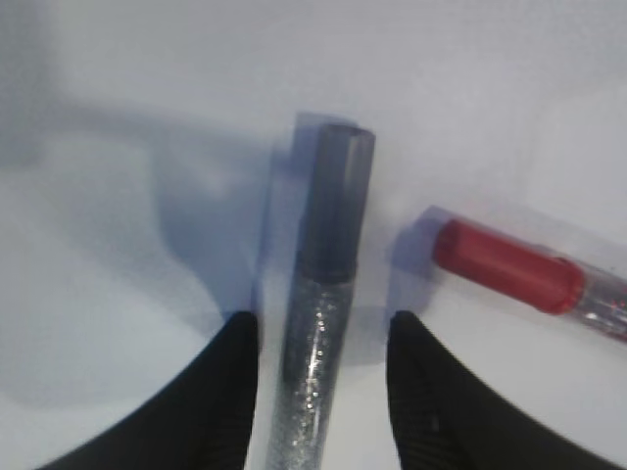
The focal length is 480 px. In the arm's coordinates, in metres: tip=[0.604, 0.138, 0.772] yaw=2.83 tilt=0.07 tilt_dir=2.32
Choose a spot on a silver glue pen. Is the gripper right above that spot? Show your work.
Silver glue pen: at (318, 322)
Going straight down, the gripper lands at: (323, 345)
Gap right in the picture ~ -0.002 m
Gap up in the picture ~ 0.013 m
Picture right, in the arm's axes = (cos(yaw), sin(yaw)) = (cos(2.83), sin(2.83)) = (-0.952, 0.307)
Picture up, in the arm's axes = (-sin(yaw), cos(yaw)) = (-0.307, -0.952)
Move = gap right * picture right + gap up * picture up = -0.002 * (-0.952, 0.307) + 0.013 * (-0.307, -0.952) = (-0.002, -0.013) m
Goal = tip + move = (0.604, 0.138) + (-0.002, -0.013) = (0.602, 0.125) m
Length of the move = sqrt((-0.002)**2 + (-0.013)**2) = 0.013 m
Lined up (within 0.02 m)? 0.013 < 0.02, so yes
